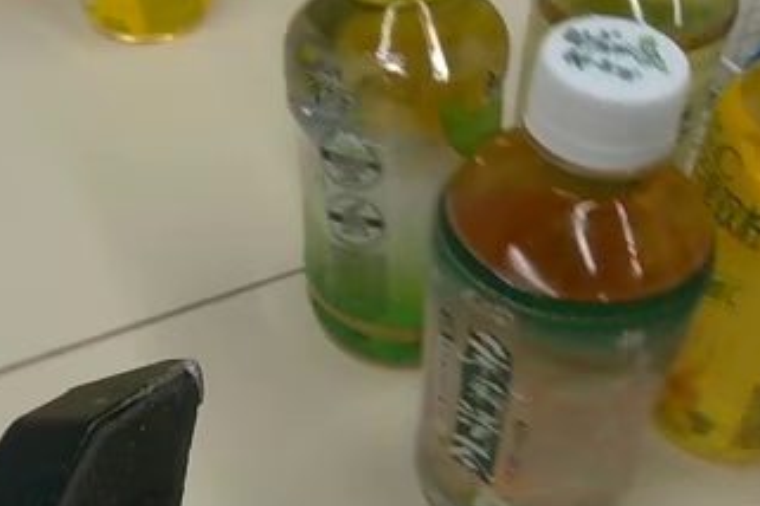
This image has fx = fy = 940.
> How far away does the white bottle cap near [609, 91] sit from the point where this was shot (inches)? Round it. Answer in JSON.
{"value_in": 7}
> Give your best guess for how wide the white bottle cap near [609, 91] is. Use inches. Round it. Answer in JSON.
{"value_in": 1}
